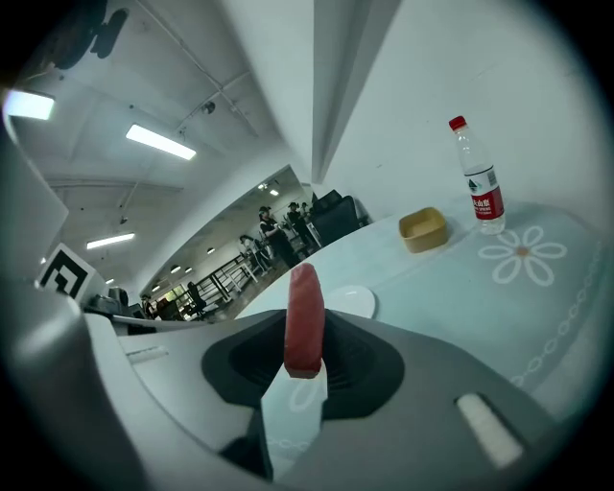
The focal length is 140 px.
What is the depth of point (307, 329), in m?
0.080
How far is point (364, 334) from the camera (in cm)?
6.4
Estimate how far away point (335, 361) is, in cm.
7.6
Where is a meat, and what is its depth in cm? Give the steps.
Position in the image: (304, 321)
Edges: (286, 318), (325, 322)
Apparent size = √((325 - 286)² + (322 - 318)²) = 39 px
True size ≈ 2.4 cm
Depth = focal length · true size / apparent size = 140 · 2.4 / 39 = 8.6 cm
